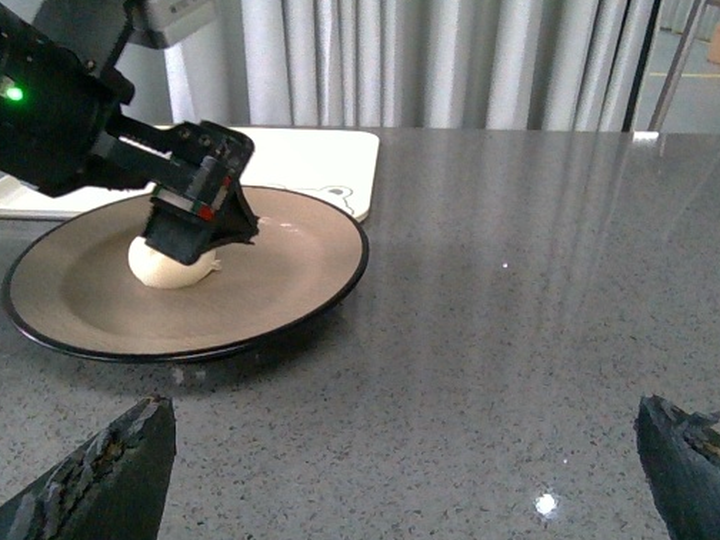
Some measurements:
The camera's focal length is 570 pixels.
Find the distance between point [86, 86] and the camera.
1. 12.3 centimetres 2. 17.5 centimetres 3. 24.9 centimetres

3.

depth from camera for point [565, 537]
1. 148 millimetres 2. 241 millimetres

2.

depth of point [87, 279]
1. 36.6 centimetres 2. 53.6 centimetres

1.

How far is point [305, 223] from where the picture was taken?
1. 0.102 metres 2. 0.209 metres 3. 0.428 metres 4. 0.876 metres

3.

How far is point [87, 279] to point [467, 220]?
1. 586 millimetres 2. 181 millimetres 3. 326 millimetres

3.

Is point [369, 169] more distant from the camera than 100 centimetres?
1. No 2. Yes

1.

